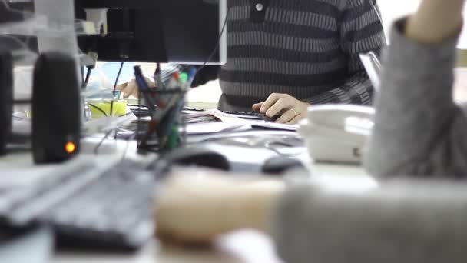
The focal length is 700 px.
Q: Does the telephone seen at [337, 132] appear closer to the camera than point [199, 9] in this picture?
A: yes
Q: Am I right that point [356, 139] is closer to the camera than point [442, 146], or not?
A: no
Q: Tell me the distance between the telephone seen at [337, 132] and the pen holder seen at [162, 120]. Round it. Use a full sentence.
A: The segment joining the telephone seen at [337, 132] and the pen holder seen at [162, 120] has a length of 1 foot.
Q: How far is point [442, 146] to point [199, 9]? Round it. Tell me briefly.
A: The estimated distance from point [199, 9] to point [442, 146] is 2 feet.
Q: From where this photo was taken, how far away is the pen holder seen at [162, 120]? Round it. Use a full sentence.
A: The pen holder seen at [162, 120] sits 4 feet from the camera.
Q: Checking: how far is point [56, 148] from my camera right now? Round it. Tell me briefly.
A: The distance between the lens and point [56, 148] is 4 feet.
